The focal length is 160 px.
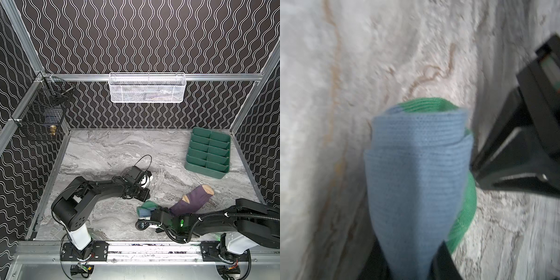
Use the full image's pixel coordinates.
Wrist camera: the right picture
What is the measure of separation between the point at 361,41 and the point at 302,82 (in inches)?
1.48

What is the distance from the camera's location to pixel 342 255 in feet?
0.272

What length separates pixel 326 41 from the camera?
7.2 centimetres

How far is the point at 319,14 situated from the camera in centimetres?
7.0

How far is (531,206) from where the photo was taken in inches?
11.37

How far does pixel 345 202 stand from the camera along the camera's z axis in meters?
0.082

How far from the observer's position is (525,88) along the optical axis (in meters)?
0.102

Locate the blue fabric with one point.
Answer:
[417,181]

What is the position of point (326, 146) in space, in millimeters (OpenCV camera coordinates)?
(-47, 3, 75)

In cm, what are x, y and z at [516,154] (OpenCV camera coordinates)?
(5.6, 0.8, 9.8)

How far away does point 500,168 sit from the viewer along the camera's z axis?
0.367ft

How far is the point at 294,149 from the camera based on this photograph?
0.066 metres

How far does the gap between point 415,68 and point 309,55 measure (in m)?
0.063

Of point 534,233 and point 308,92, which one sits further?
point 534,233

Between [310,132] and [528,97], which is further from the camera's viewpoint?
[528,97]

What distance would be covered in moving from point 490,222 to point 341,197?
0.585 feet

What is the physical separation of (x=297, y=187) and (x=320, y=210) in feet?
0.051

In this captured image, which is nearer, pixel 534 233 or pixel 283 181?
pixel 283 181
